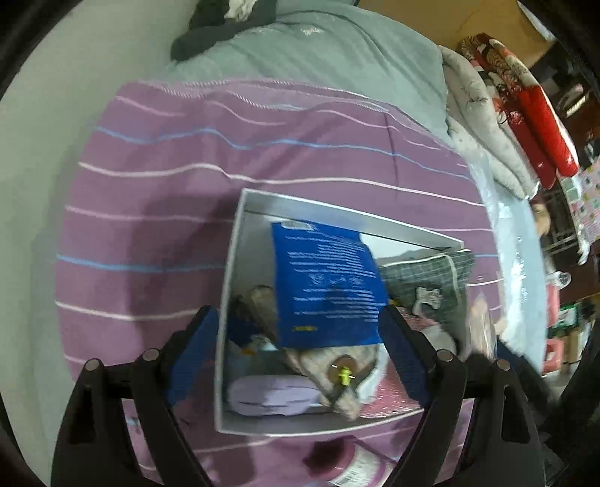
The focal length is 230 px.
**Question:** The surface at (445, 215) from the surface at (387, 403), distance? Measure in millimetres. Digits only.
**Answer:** 238

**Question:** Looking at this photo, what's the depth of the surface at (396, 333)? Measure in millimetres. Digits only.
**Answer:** 90

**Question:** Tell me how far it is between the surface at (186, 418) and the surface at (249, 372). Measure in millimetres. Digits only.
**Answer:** 70

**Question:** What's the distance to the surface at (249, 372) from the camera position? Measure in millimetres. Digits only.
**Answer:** 170

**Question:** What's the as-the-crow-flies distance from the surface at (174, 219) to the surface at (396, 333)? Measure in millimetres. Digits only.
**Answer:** 171

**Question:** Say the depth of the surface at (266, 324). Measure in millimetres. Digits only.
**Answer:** 153

